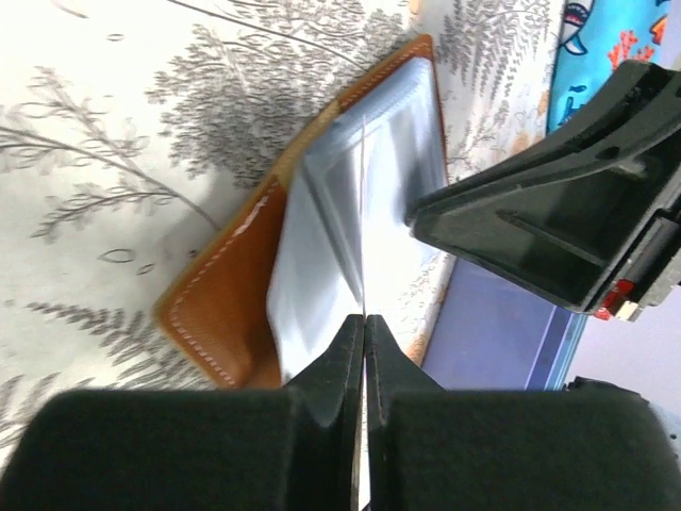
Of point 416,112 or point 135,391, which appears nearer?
point 135,391

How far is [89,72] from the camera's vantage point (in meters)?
0.107

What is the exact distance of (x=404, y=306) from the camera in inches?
10.62

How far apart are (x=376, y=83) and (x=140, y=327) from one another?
0.121m

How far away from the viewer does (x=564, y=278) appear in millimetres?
189

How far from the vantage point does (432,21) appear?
0.201 metres

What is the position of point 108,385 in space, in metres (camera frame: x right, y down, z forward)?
(-0.067, 0.038, 0.136)

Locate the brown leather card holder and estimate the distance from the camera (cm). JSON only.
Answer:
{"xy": [229, 298], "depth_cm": 14.8}

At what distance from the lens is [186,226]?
0.455ft

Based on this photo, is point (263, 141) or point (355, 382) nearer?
point (355, 382)

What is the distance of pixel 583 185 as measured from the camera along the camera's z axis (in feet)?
0.570

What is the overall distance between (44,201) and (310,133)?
85 mm

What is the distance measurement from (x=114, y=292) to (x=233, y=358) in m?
0.041

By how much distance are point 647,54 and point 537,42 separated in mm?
106

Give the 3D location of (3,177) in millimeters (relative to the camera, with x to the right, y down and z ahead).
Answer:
(-71, -16, 101)

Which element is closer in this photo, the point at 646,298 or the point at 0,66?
the point at 0,66

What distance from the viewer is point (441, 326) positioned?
0.316 m

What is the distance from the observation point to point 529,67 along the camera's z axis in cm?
30.3
